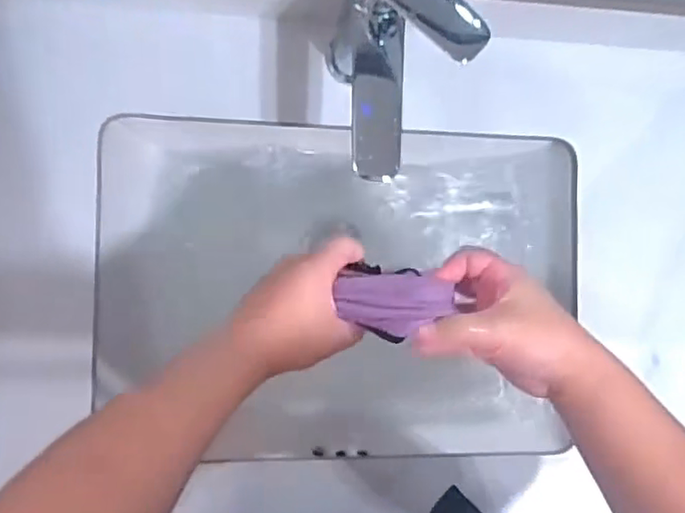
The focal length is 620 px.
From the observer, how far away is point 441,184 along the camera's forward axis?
2.277 ft

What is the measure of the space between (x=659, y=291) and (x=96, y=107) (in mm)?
555

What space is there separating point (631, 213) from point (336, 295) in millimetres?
327

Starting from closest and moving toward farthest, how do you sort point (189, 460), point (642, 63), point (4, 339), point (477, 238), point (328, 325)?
1. point (189, 460)
2. point (328, 325)
3. point (4, 339)
4. point (642, 63)
5. point (477, 238)

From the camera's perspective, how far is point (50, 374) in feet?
1.727

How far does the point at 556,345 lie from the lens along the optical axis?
41.3 centimetres

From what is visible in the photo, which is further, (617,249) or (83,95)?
(617,249)

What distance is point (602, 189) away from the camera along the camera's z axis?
60.2 cm

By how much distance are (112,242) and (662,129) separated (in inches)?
21.32

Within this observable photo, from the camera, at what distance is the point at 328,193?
0.680 m

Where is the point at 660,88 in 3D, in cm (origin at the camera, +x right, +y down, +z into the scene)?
(29.7, -15.6, 58.9)

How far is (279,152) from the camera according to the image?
65.6 cm

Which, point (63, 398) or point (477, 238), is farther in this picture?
point (477, 238)

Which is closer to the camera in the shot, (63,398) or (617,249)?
(63,398)

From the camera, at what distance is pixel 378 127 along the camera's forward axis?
0.450 m

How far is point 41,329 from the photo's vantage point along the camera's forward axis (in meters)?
0.530

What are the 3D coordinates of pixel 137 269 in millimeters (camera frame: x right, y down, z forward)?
(-209, 14, 638)

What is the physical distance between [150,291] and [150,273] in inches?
0.76

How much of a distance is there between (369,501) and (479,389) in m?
0.172

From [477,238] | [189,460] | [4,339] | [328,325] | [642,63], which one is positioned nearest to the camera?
[189,460]

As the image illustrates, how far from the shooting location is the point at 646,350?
606mm

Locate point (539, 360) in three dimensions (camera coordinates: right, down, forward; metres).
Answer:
(0.134, 0.070, 0.416)

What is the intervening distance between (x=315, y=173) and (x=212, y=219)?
12.0 centimetres
